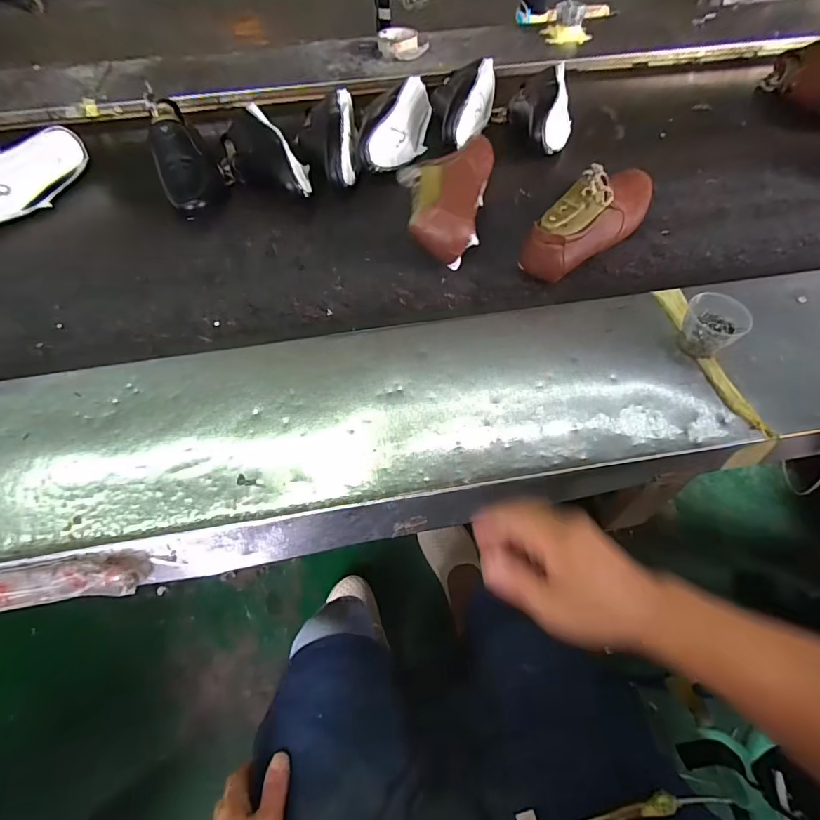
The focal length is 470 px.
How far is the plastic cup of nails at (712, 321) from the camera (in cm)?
52.7
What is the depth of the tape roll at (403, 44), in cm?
101.6
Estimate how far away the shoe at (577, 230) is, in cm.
66.7
